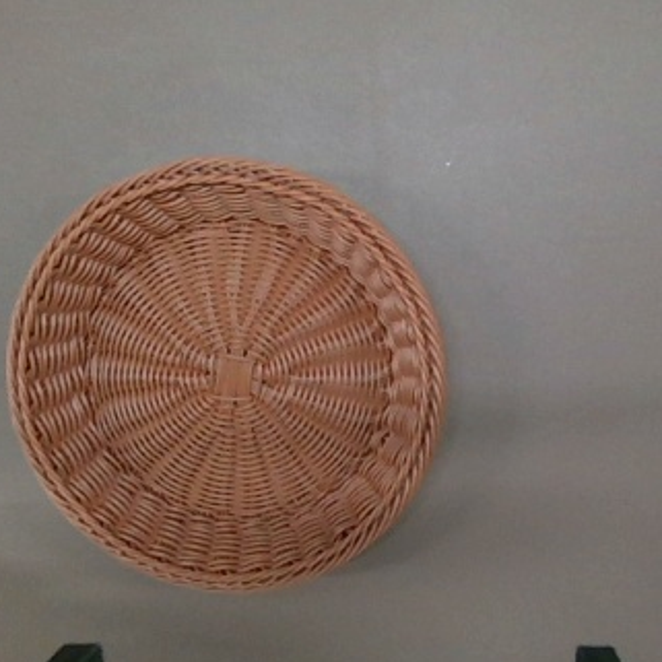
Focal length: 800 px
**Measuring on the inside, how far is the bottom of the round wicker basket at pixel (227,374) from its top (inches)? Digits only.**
1.8

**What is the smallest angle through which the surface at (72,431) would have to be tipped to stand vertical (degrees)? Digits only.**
32

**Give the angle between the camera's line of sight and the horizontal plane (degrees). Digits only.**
83

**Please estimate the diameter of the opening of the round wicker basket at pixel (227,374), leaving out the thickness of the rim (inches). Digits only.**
10.8

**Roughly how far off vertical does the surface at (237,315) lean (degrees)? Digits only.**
89

